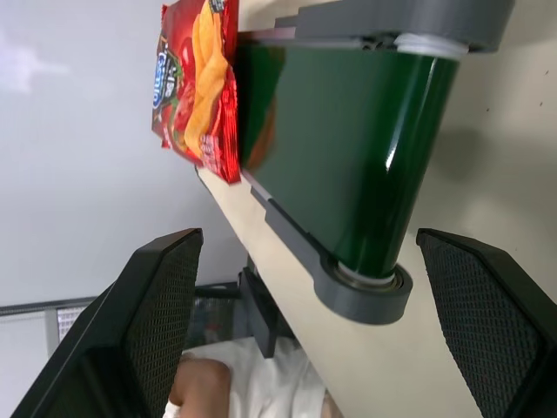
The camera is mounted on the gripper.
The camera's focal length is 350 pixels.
the spot at (322, 281) z-depth:
0.10 m
deeper object, the spot at (164, 97) vs the spot at (432, 45):
the spot at (164, 97)
the spot at (355, 311) ↔ the spot at (164, 97) distance:
0.25 m
the spot at (355, 311) distance from lens:
0.10 m
the spot at (222, 160) depth estimate:
0.20 m
